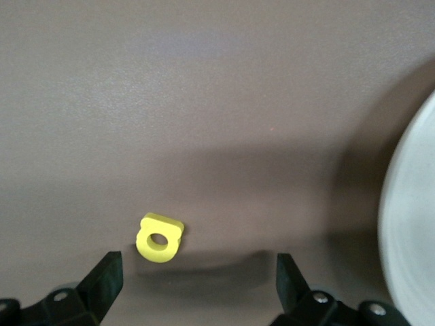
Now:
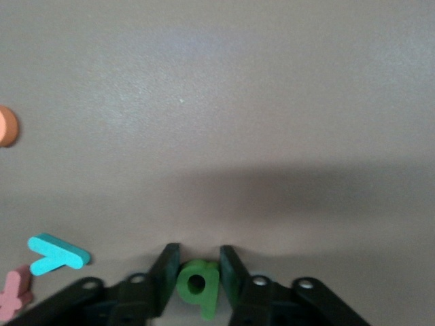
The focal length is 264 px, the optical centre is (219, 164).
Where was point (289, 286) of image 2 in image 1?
on the gripper
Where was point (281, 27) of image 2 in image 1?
[73, 144]
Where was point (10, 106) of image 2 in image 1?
out of view
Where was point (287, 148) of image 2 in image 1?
[91, 251]
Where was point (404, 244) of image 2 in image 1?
out of view
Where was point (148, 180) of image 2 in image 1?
out of view
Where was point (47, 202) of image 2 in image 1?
out of view
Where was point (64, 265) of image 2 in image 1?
out of view
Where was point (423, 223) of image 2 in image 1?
[217, 314]
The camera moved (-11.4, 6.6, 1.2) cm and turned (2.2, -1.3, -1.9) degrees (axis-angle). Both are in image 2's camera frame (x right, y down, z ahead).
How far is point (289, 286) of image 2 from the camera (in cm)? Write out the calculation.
Same point in image 1: it moves with the camera, so can't triangulate
Depth by eye ≈ 15.3 cm
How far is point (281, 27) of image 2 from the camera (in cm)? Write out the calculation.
Same point in image 1: (73, 144)
Lens distortion: small
Without the rotation = (73, 144) rotated by (-2.2, 1.3, 1.9) degrees = (82, 150)
Parallax in x = 82 - 281 = -199 px
Pixels from centre = 82 - 219 = -137 px
Depth = (focal length × move right - pixels from centre × move ahead) / parallax = (264 × (-11.4) - (-137) × 1.2) / (-199) = (-3009.6 - (-164.4)) / (-199) = -2845.2 / (-199) = 14.3 cm
